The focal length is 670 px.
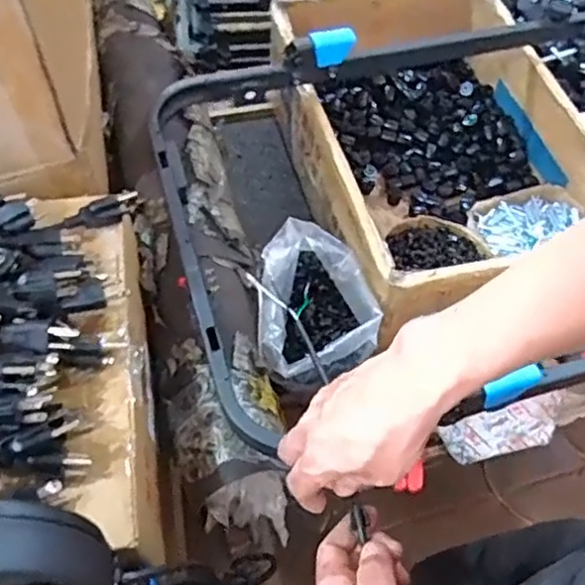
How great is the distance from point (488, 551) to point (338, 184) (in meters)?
0.46

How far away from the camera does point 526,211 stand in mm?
889

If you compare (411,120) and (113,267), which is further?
(411,120)

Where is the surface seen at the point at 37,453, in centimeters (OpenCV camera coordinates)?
(-18.6, 11.8, 48.9)

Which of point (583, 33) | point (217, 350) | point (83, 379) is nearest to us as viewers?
point (83, 379)

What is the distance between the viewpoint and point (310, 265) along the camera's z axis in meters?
0.80

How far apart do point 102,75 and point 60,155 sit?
0.30 metres

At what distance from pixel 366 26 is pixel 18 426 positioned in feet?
2.69

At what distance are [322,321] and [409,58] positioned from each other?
39.0 centimetres

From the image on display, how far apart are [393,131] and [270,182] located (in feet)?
0.67

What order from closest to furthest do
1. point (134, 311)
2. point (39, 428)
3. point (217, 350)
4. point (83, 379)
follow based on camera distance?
point (39, 428) → point (83, 379) → point (217, 350) → point (134, 311)

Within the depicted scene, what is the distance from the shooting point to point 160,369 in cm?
66.6

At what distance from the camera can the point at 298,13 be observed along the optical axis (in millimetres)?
987

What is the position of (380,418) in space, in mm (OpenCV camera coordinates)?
(59, 85, 443)

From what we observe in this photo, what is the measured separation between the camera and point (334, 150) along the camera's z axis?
80.0 centimetres

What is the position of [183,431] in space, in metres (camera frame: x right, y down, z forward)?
(-0.100, 0.130, 0.620)

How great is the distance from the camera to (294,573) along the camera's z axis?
1309mm

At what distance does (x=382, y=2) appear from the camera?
1.00 m

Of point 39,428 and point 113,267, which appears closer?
point 39,428

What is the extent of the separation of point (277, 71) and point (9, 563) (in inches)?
25.08

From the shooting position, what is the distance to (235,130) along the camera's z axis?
1.07 meters

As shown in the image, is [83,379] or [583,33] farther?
[583,33]

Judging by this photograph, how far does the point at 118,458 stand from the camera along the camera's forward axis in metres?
0.51
